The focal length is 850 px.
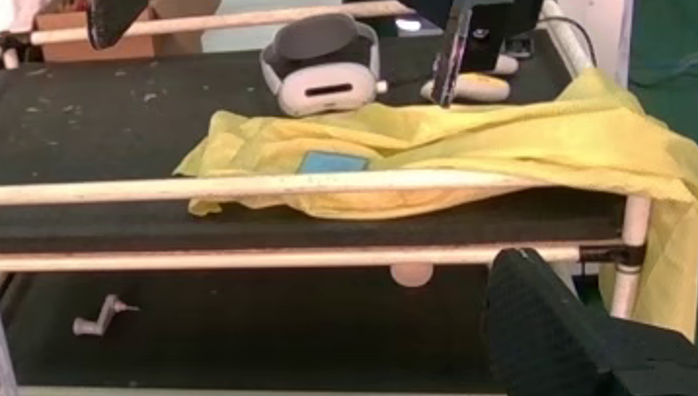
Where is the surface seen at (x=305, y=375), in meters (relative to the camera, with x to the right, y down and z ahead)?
(-0.074, 0.292, 1.402)

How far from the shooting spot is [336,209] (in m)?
1.158

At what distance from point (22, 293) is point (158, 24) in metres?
0.596

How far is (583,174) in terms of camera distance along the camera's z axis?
110.3 centimetres

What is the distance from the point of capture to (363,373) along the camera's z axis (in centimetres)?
142.4

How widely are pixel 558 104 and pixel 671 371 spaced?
3.618ft

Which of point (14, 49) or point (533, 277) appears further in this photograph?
point (14, 49)

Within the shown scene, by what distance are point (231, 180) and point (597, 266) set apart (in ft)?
1.630

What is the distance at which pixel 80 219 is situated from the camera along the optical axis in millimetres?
1168

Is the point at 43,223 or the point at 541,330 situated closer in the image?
the point at 541,330

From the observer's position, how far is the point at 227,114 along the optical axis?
135.4 cm

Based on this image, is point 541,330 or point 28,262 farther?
point 28,262

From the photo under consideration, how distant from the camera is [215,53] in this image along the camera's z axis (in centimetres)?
168.0

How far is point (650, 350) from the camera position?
0.135 metres

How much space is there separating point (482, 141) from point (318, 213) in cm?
23.1

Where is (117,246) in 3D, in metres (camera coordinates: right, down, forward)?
(-0.320, 0.067, 1.148)

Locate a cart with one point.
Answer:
(310,262)

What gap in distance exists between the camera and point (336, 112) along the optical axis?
4.422ft
